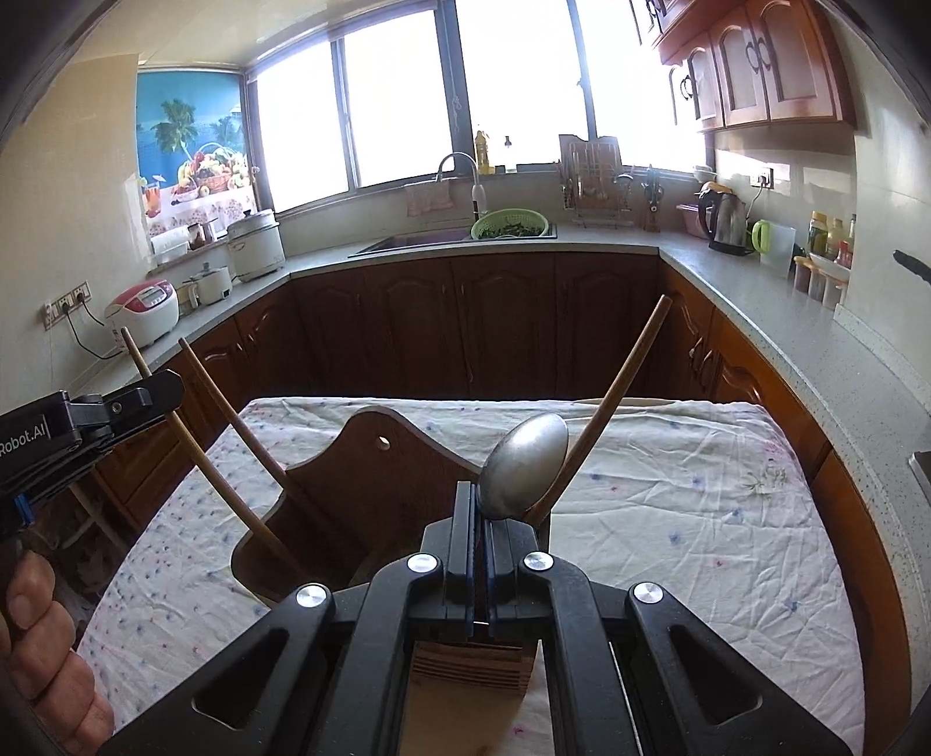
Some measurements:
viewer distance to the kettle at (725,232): 91.6 centimetres
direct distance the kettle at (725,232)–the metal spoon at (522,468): 133.7 centimetres
